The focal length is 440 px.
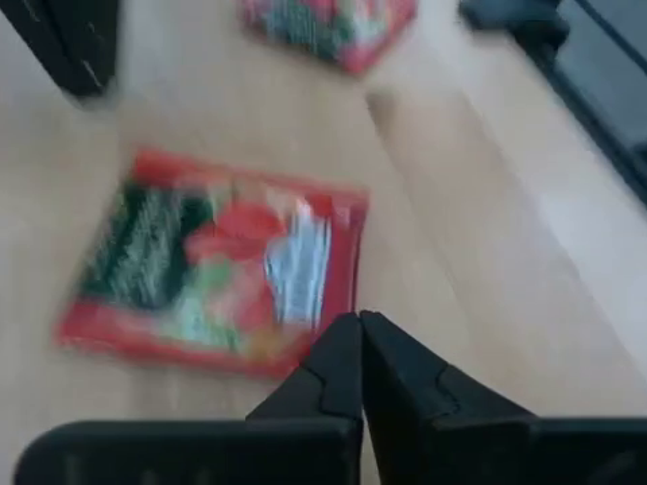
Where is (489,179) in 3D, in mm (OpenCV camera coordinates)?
(65, -24, 171)

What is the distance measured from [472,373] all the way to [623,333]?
0.185ft

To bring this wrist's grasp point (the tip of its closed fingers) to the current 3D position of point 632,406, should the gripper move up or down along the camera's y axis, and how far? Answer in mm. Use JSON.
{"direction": "down", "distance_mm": 26}

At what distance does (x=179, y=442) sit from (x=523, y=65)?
0.789 feet

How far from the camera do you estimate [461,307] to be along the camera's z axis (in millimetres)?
134

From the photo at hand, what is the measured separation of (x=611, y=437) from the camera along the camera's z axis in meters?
0.036

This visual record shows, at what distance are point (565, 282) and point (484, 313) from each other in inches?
1.38

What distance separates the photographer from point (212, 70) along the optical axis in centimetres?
18.8

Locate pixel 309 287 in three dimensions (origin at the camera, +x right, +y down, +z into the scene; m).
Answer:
(-0.004, 0.013, 0.128)

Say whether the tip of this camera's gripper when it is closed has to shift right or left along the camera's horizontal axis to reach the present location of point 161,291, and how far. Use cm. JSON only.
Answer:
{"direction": "left", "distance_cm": 5.3}

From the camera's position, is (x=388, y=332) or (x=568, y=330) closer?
(x=388, y=332)

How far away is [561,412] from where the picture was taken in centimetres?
11.9

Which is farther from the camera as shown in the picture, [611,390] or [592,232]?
[592,232]

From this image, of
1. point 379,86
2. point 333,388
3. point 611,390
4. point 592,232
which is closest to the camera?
point 333,388

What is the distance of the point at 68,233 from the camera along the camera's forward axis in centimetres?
13.4

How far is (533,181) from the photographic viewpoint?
0.574 feet

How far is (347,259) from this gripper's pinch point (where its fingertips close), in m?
0.030

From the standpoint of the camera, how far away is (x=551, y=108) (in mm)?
204

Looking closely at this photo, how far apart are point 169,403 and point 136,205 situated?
0.063 meters

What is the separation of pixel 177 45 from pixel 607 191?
7.62 inches

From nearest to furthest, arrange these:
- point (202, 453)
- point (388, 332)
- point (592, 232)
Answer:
1. point (202, 453)
2. point (388, 332)
3. point (592, 232)

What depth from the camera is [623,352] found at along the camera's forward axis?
13.3 cm

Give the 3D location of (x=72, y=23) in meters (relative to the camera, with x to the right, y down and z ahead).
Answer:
(-0.080, -0.070, 0.136)

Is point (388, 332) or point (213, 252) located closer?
point (388, 332)

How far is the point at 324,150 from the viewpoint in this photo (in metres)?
0.169

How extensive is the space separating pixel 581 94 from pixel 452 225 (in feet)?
0.383

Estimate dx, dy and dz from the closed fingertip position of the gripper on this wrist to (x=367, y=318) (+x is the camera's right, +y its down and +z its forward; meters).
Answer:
(0.002, -0.003, -0.009)
